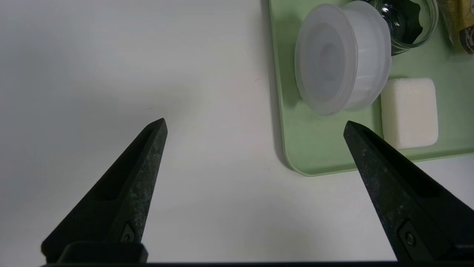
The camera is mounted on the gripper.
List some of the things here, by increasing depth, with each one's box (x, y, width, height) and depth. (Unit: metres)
- translucent plastic container: [294, 1, 97, 114]; 0.203 m
- white square block: [381, 78, 57, 71]; 0.281 m
- glass jar: [371, 0, 68, 55]; 0.285 m
- green tray: [270, 0, 204, 176]; 0.291 m

